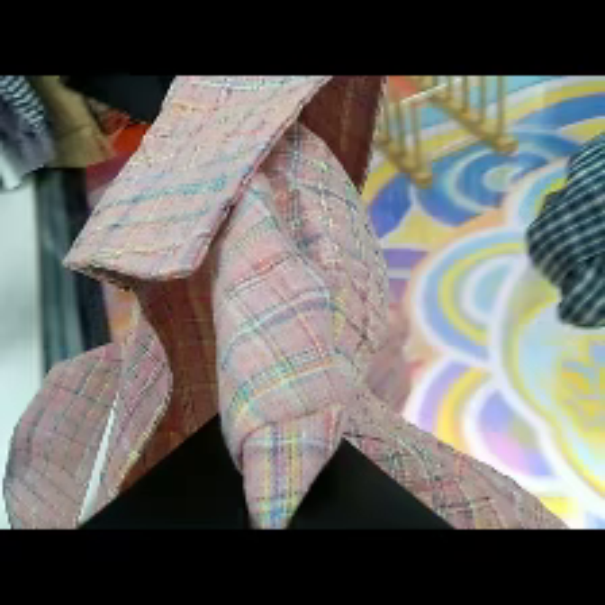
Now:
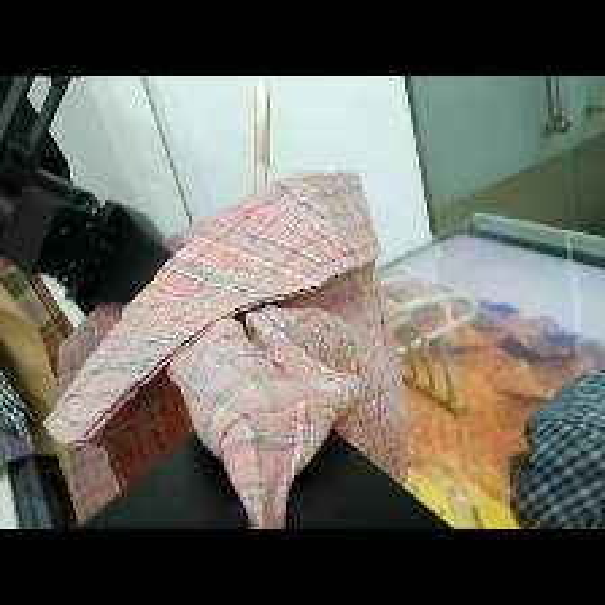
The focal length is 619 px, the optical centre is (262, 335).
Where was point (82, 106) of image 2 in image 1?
out of view
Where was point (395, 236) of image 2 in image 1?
out of view
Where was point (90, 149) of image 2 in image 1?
out of view
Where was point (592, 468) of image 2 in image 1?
out of view
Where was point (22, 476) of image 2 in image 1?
[45, 186]
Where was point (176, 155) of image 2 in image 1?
out of view
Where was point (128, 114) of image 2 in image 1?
out of view
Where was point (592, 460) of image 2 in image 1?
out of view
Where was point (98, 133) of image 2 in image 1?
out of view
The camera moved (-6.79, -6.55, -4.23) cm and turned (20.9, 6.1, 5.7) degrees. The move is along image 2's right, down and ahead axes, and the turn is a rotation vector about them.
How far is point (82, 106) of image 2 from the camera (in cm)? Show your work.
Match in image 1: out of view, so can't triangulate
Depth by eye ≈ 101.7 cm
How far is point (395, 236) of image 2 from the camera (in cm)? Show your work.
Match in image 1: out of view, so can't triangulate
Depth by eye ≈ 134.2 cm
